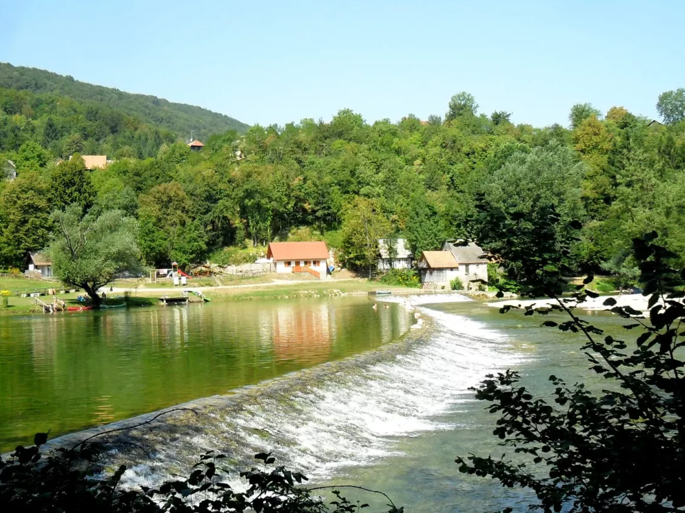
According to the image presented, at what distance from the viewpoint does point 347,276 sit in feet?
262

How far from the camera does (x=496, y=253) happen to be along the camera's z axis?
4.85 meters

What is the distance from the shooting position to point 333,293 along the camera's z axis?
65.3 meters

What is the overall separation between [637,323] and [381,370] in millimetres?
17327

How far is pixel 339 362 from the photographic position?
20861 millimetres

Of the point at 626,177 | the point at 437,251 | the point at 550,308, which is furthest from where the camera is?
the point at 437,251

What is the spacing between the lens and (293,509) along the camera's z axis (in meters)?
4.97

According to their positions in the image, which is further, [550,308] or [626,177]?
[626,177]

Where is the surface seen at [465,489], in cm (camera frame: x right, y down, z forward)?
(206, 392, 1140)

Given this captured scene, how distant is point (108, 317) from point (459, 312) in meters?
23.3

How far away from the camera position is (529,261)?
14.7 feet

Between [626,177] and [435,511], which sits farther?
[626,177]

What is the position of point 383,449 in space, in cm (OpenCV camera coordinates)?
(86, 409, 1428)

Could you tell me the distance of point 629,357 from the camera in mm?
4209

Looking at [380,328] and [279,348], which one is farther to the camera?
[380,328]

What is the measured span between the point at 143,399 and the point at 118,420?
2.47m

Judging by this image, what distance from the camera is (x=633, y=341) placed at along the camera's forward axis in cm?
2832

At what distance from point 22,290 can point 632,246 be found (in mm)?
65500

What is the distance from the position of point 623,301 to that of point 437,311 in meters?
12.2

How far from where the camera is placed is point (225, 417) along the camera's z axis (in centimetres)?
1342

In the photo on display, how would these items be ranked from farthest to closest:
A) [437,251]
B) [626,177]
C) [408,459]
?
[437,251] > [626,177] > [408,459]

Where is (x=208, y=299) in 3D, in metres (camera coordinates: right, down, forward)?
(-12.16, 3.89, 60.32)

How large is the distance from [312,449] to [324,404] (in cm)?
277
